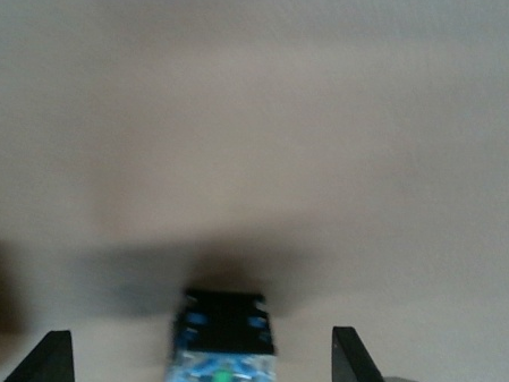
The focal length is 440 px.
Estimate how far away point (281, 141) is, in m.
0.140
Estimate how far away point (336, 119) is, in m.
0.137
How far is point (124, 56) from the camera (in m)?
0.122
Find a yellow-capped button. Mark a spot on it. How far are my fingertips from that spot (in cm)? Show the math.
Where the fingertips would meet: at (204, 338), depth ≈ 16.4 cm
Yellow-capped button: at (220, 355), depth ≈ 14.5 cm
Ahead = object depth − fingertip depth = 14.5 − 16.4 = -1.9 cm
Right of the fingertips ≈ 0.6 cm
Down from the fingertips ≈ -0.2 cm
Distance = √(ahead² + right² + down²) = √((-1.9)² + 0.6² + (-0.2)²) = 2.0 cm
